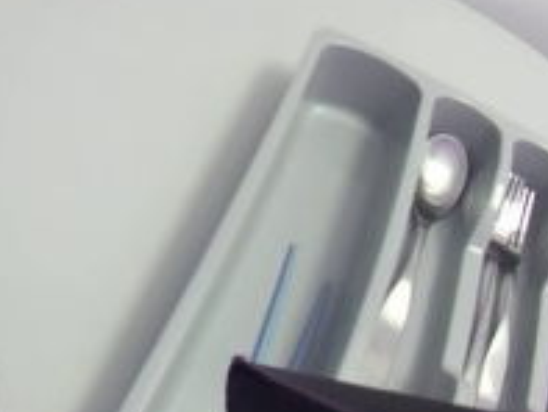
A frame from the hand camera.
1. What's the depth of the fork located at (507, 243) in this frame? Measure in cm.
The fork located at (507, 243) sits about 42.8 cm away.
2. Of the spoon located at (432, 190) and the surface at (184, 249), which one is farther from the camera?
The spoon located at (432, 190), I'd say.
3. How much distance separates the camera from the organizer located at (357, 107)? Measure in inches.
18.0 in or so.
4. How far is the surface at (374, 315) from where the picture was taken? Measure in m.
The surface at (374, 315) sits about 0.315 m away.
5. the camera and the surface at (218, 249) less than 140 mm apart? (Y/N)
N
